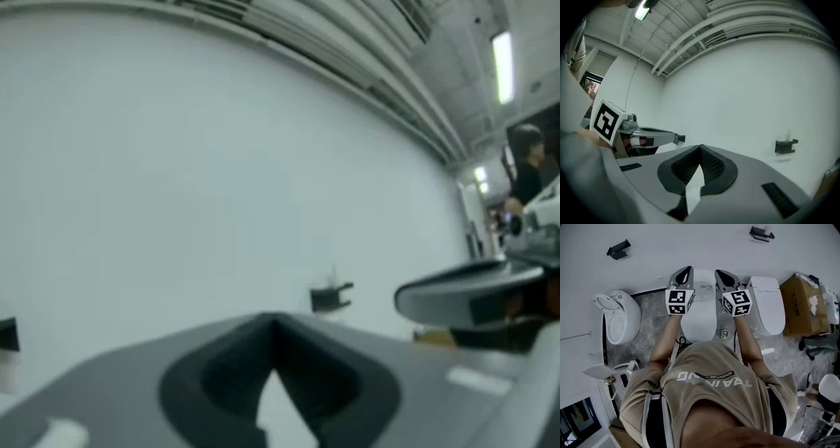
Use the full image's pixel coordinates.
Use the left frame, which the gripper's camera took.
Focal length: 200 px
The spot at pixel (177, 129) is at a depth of 61.8 centimetres.
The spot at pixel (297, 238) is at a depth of 79.5 centimetres.
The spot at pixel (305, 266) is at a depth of 78.3 centimetres.
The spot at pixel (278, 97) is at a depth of 95.5 centimetres.
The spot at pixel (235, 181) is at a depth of 70.4 centimetres.
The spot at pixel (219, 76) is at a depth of 77.7 centimetres.
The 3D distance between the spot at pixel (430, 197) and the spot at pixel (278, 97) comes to 205.4 centimetres.
